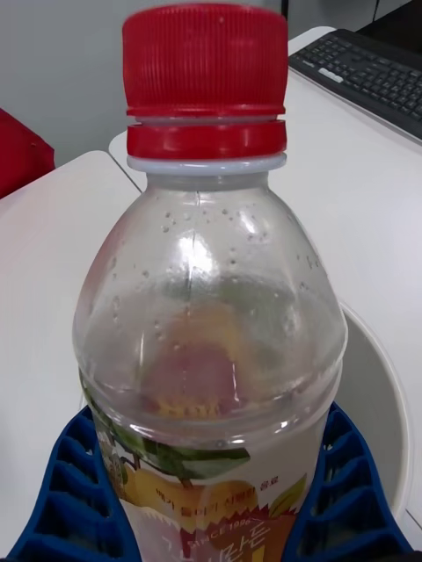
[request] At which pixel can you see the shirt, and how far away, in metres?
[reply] Shirt not visible.
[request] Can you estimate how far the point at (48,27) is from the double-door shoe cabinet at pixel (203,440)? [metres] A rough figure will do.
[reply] No double-door shoe cabinet visible.
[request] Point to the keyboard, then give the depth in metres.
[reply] (370,66), 0.69 metres
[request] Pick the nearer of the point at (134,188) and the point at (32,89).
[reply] point at (134,188)
